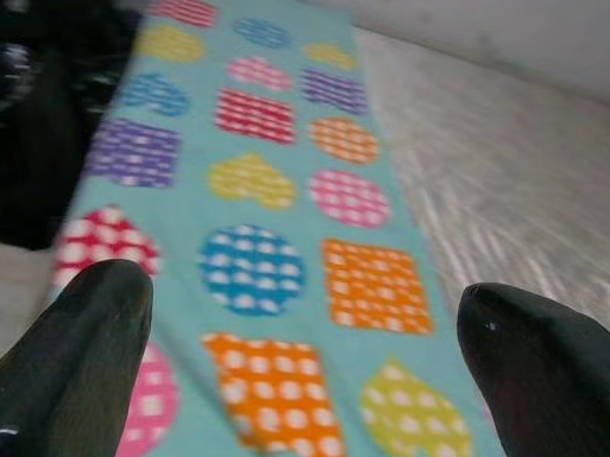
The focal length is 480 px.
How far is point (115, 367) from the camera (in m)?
0.079
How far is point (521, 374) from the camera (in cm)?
7.8
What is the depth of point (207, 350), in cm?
46.5
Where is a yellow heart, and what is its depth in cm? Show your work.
Position in the image: (241, 177)
Opposite edges: (210, 169), (295, 188)
Apparent span = sqrt((295 - 210)^2 + (188 - 169)^2) = 87 px
Actual span ≈ 12.3 cm
Distance from the camera = focal length * actual span / apparent span = 480 * 12.3 / 87 = 67.9 cm
